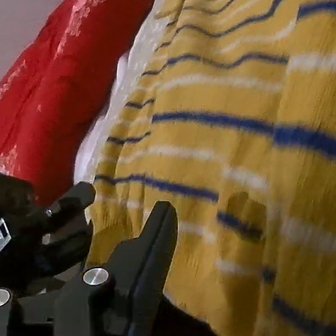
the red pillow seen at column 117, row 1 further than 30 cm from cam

yes

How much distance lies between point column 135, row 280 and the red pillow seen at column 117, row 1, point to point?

63.9 cm

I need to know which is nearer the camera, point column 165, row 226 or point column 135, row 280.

point column 135, row 280

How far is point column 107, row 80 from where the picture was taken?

64.0 cm

